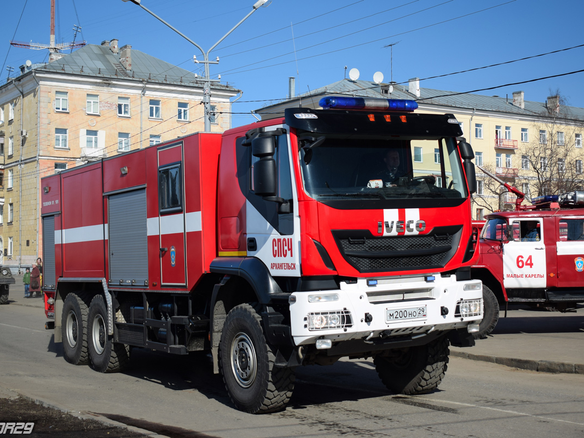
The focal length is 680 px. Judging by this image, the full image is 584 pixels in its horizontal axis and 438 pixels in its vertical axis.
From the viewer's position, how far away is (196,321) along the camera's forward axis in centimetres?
834

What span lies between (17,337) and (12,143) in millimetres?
43401

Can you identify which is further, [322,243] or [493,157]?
[493,157]

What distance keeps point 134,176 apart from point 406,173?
14.3 feet

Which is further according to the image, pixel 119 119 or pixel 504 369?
pixel 119 119

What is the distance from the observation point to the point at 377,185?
706cm

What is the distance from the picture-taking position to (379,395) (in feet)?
27.3

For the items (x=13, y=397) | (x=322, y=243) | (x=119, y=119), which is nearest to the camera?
(x=322, y=243)

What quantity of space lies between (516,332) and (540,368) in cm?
462

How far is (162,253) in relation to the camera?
9077 mm

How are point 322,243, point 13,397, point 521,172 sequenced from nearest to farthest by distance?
point 322,243, point 13,397, point 521,172

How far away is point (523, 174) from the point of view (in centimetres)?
6201

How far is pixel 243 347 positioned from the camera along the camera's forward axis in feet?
24.3

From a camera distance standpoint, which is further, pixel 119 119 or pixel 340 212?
pixel 119 119

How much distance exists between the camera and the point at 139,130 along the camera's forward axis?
180ft

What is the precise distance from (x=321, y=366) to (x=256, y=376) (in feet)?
13.2

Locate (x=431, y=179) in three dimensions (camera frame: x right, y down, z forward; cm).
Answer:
(150, -43, 734)

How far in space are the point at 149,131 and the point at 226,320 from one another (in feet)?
162

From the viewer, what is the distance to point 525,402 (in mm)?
7650

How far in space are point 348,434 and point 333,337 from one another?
0.90 metres

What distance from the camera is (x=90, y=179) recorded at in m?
11.3

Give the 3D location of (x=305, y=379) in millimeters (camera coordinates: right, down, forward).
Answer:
(194, 2274, 9602)

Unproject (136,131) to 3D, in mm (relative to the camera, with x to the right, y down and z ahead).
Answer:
(-12549, -7023, 54557)
